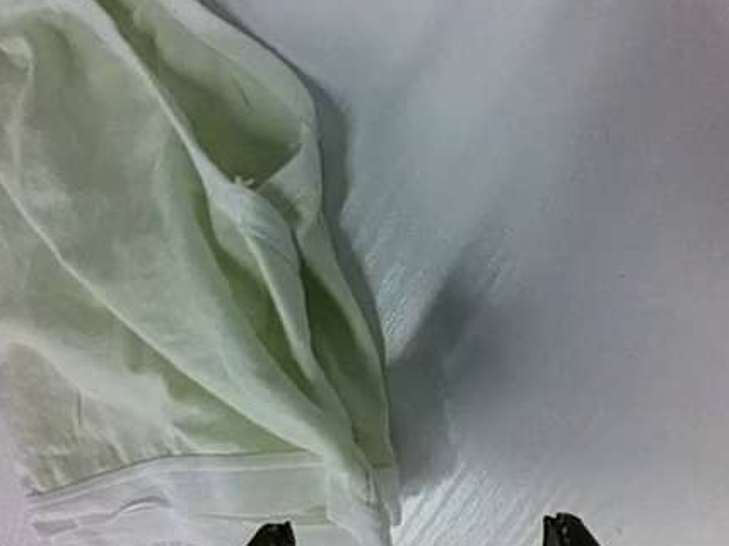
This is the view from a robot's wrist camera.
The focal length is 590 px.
From the viewpoint of this photo, the cloth @ column 128, row 236 is 5.5 inches away.
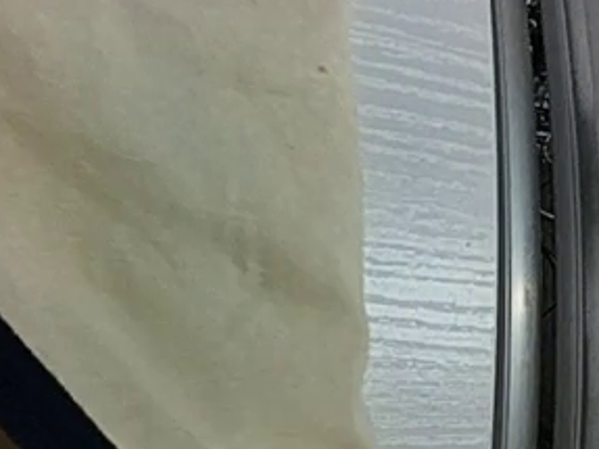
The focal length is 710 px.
From the viewpoint of this photo, the spot at pixel column 433, row 303 is 5.5 inches away.
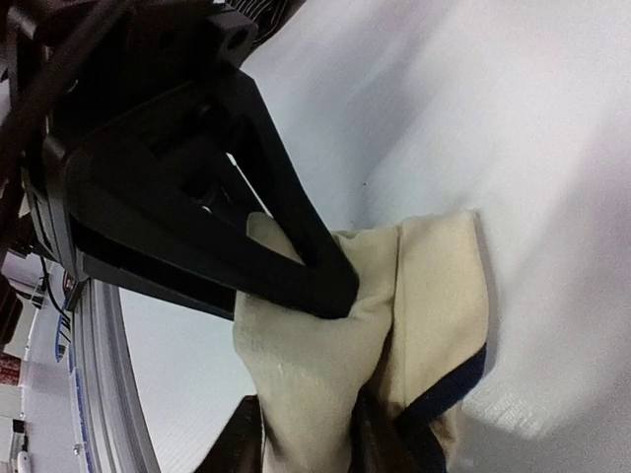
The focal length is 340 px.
From the viewpoint of this photo, the cream underwear @ column 305, row 365 is 3.2 inches away.
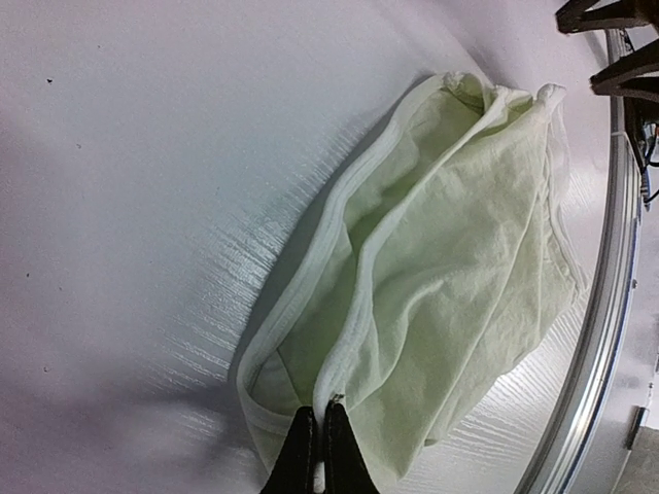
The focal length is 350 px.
From the viewpoint of this photo, the cloth @ column 453, row 268 is 4.8 inches away.
